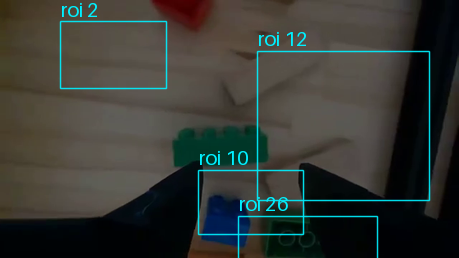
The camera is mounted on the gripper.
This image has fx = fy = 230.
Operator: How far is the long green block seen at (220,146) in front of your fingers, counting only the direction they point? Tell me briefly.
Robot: About 48 mm.
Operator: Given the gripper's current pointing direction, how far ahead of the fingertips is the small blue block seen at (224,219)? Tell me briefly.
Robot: It's 36 mm.
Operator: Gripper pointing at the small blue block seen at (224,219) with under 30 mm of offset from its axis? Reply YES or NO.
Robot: NO.
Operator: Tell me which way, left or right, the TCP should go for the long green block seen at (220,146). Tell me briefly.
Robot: Should be left.
